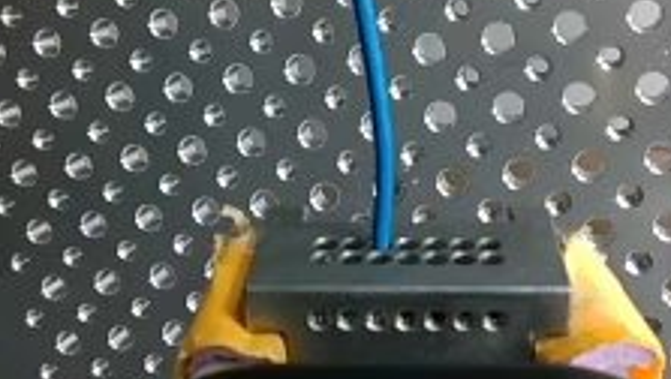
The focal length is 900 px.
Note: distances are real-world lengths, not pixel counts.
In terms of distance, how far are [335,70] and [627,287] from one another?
4.20 inches

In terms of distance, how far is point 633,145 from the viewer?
25.0cm

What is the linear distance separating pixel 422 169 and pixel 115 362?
128 millimetres

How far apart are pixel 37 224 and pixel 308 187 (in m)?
0.096

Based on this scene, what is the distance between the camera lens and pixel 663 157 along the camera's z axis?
25.0 cm

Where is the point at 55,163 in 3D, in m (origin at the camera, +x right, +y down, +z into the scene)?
(-0.091, -0.009, 0.301)

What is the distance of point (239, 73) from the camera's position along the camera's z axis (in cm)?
27.8

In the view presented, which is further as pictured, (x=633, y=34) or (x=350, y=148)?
(x=350, y=148)

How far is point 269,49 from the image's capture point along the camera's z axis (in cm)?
27.1

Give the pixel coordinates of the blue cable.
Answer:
(362, 34)

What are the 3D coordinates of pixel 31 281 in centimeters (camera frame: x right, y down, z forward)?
(-10.2, 3.1, 31.6)

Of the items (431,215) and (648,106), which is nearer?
(648,106)

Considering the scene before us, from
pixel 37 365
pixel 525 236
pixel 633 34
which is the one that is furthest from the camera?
pixel 37 365

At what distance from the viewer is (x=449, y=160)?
26.6cm

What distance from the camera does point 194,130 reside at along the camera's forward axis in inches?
11.23

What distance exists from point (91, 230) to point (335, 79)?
100mm

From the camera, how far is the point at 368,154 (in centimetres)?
27.2

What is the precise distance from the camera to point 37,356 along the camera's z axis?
0.324 metres

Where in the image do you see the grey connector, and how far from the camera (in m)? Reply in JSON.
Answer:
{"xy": [413, 308], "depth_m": 0.115}
